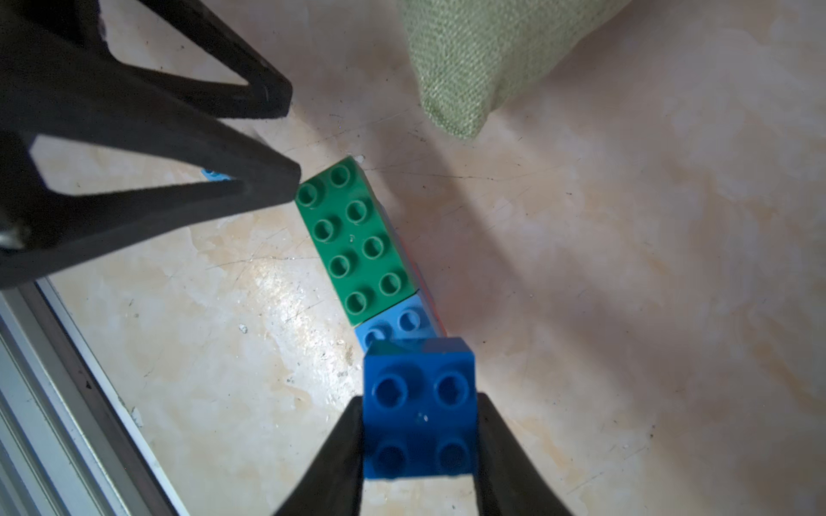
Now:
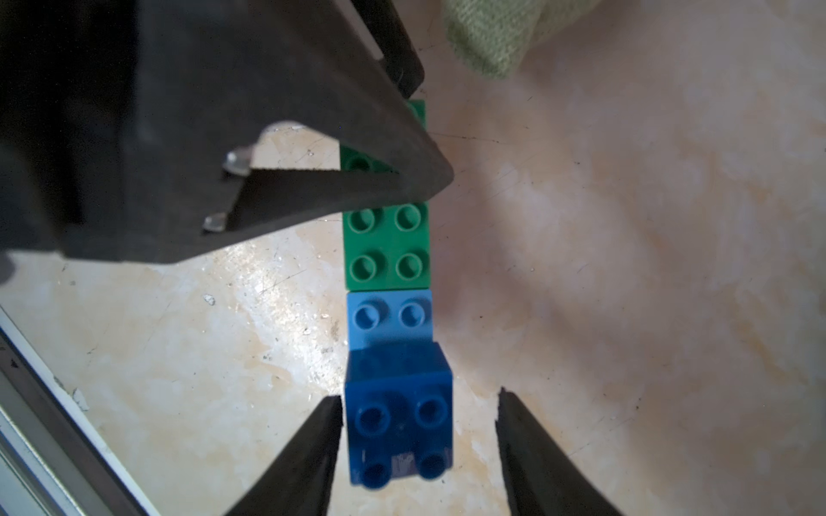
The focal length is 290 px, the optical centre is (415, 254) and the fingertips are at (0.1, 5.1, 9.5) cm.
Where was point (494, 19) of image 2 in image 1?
[457, 95]
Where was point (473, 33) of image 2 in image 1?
[443, 105]
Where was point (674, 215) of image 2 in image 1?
[673, 238]
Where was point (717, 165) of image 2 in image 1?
[714, 188]
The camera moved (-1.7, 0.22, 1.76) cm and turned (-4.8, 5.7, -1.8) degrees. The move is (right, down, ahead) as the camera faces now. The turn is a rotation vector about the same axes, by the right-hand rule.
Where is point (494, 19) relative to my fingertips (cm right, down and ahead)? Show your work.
Same point in image 1: (457, 95)
Lens distortion: small
With the camera's turn undone = (457, 95) rotated by (4.8, -5.7, 1.8) degrees = (435, 65)
Disparity in x = 435 - 494 = -59 px
Pixels from centre = 435 - 415 = 20 px
Depth = (focal length × move right - pixels from centre × move ahead) / disparity = (290 × (-1.7) - 20 × 1.76) / (-59) = (-493 - 35.2) / (-59) = -528.2 / (-59) = 9.0 cm
Right of the camera ≈ 2.5 cm
Down from the camera ≈ -6.8 cm
From the fingertips = (right, down, depth) - fingertips = (2.5, -6.8, 9.0) - (0.1, 5.1, 9.5) = (2.4, -11.9, -0.5) cm
Between the fingers? no
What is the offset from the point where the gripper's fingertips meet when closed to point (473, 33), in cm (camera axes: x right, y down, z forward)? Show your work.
Same point in image 1: (443, 105)
Lens distortion: small
With the camera's turn undone = (443, 105) rotated by (4.8, -5.7, 1.8) degrees = (420, 74)
Disparity in x = 420 - 473 = -53 px
Pixels from centre = 420 - 415 = 5 px
Depth = (focal length × move right - pixels from centre × move ahead) / disparity = (290 × (-1.7) - 5 × 1.76) / (-53) = (-493 - 8.8) / (-53) = -501.8 / (-53) = 9.5 cm
Right of the camera ≈ 1.9 cm
Down from the camera ≈ -6.7 cm
From the fingertips = (right, down, depth) - fingertips = (1.9, -6.7, 9.5) - (0.1, 5.1, 9.5) = (1.8, -11.8, 0.0) cm
Between the fingers? no
